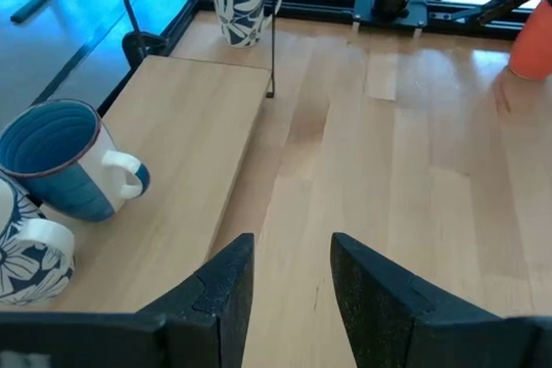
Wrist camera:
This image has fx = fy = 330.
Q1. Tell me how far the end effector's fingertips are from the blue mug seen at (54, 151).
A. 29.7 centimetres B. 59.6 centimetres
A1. A

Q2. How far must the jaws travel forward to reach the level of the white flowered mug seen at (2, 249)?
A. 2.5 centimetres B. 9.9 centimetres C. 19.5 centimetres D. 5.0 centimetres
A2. B

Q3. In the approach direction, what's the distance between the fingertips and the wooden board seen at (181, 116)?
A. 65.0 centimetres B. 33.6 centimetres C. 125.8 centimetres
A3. B

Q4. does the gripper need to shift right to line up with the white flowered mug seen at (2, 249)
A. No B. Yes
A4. A

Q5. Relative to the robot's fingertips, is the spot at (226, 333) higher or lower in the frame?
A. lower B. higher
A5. A

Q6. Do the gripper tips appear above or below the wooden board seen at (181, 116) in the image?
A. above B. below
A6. B

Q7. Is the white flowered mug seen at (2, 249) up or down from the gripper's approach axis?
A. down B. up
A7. A

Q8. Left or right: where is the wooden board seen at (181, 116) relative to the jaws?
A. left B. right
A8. A

